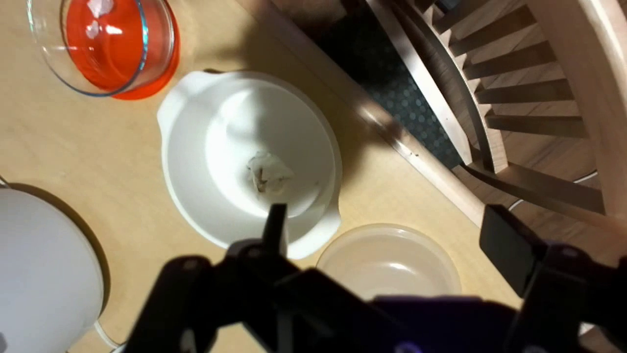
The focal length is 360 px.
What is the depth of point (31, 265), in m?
0.454
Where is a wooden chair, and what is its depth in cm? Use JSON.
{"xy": [531, 88], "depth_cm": 45.3}
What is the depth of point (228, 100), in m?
0.440
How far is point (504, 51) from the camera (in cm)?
49.2
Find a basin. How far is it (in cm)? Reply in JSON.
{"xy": [193, 152], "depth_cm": 46.2}
